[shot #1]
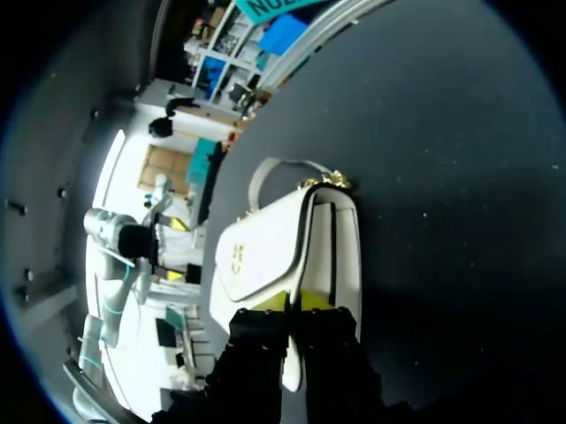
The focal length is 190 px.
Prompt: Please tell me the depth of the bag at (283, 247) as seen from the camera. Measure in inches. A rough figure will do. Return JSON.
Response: {"estimate_in": 5}

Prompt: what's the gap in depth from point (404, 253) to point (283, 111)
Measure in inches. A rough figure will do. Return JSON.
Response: {"estimate_in": 8}

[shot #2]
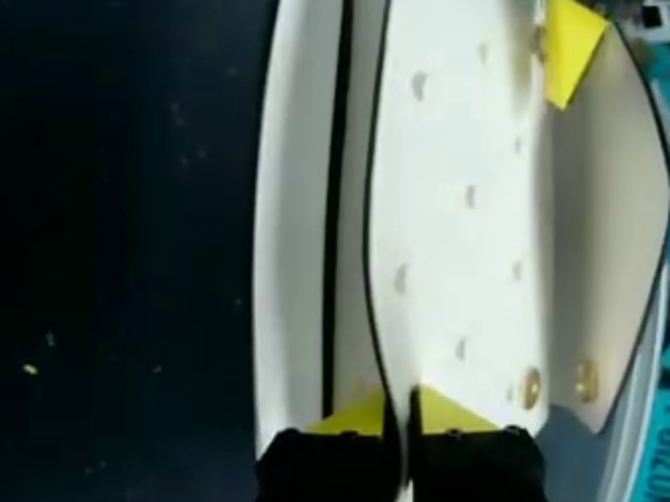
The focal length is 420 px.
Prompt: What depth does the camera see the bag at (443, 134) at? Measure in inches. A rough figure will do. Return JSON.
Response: {"estimate_in": 4}

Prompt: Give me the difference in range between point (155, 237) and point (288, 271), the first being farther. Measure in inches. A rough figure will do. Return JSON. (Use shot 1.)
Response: {"estimate_in": 8}

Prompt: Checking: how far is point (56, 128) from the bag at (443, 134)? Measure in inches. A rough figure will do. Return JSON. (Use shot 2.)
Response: {"estimate_in": 4}

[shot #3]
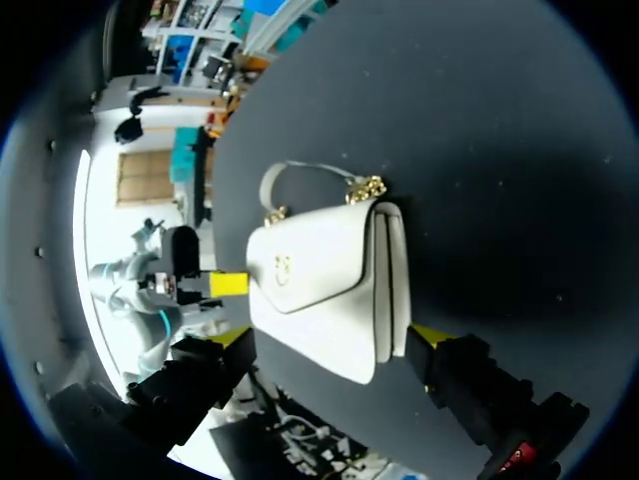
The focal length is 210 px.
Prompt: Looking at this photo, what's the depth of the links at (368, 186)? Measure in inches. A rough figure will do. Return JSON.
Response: {"estimate_in": 7}

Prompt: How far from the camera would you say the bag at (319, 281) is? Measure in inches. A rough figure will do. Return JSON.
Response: {"estimate_in": 6}

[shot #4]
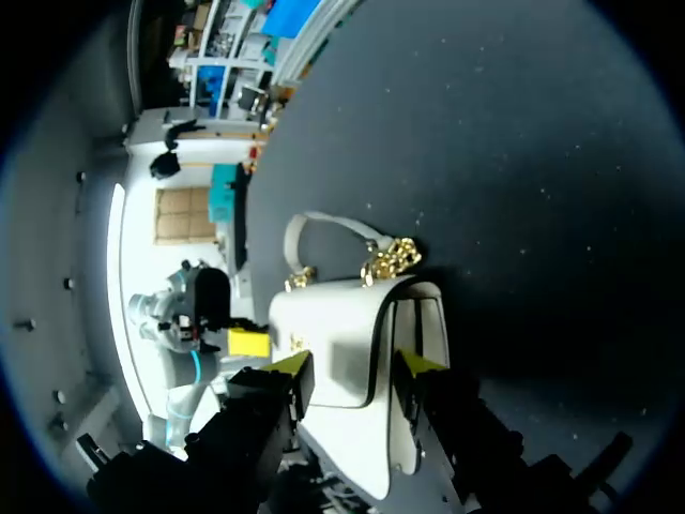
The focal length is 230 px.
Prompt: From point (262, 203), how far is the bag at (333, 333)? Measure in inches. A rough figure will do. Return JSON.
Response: {"estimate_in": 18}

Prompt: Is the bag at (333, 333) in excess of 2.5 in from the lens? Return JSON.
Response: {"estimate": true}

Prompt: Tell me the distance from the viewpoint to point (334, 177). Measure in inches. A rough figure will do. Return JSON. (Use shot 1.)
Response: {"estimate_in": 6}

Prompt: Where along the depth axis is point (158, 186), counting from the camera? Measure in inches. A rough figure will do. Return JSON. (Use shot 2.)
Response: {"estimate_in": 4}

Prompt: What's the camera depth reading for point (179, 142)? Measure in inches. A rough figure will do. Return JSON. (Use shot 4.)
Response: {"estimate_in": 85}

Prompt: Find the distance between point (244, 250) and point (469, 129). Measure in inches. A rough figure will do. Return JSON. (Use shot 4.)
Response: {"estimate_in": 54}

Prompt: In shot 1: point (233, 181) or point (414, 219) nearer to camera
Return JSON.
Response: {"estimate": "point (414, 219)"}

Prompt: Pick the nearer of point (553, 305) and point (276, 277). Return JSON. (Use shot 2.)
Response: {"estimate": "point (276, 277)"}

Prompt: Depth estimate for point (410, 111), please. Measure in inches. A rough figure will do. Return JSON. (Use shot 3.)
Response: {"estimate_in": 5}

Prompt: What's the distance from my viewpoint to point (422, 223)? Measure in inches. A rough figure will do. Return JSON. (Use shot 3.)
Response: {"estimate_in": 6}

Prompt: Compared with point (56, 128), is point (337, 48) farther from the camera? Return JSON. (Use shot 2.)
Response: {"estimate": true}

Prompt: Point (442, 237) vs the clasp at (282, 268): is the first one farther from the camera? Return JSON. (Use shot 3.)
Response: {"estimate": false}

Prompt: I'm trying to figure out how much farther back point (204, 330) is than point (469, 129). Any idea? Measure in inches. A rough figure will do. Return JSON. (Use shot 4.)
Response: {"estimate_in": 5}

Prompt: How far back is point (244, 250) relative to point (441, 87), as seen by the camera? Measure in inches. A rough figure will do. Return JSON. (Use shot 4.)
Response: {"estimate_in": 45}

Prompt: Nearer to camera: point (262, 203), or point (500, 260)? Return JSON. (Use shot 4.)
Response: {"estimate": "point (500, 260)"}

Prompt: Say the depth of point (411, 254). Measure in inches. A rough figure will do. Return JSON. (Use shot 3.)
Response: {"estimate_in": 6}

